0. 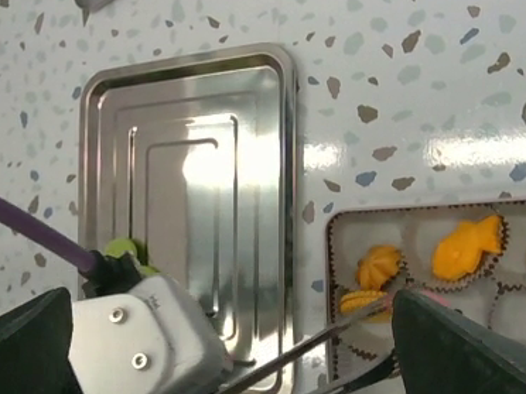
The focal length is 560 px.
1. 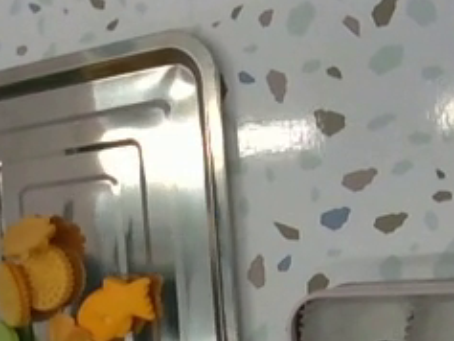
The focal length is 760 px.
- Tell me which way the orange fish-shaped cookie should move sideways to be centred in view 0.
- left
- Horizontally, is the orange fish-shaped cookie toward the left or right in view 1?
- left
